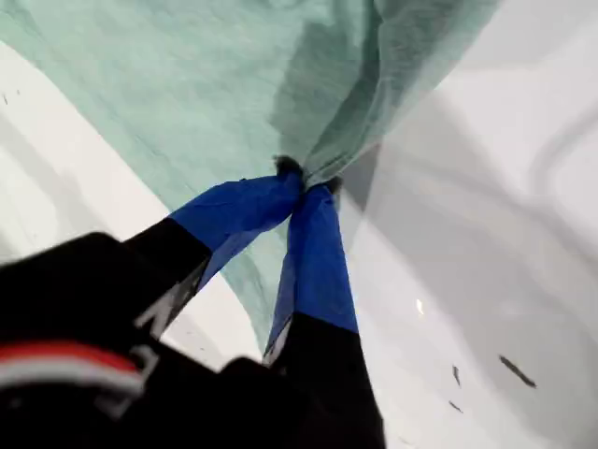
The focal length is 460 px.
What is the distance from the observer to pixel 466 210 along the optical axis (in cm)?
19.0

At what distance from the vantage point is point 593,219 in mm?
165

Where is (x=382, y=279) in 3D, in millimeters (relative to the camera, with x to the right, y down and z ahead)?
(43, 27, 226)

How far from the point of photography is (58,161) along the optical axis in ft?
1.250

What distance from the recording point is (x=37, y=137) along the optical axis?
0.384 metres

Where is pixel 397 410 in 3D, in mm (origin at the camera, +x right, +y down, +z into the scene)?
(56, 103, 256)

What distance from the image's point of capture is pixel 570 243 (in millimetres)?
173

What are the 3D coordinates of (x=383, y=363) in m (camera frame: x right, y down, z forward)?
(0.047, 0.075, 0.248)

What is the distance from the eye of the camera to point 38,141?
38.6cm

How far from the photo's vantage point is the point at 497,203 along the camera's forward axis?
7.18 inches

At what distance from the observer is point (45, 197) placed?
0.418 m

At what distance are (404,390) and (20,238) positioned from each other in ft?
1.364

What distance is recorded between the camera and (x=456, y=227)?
195 mm
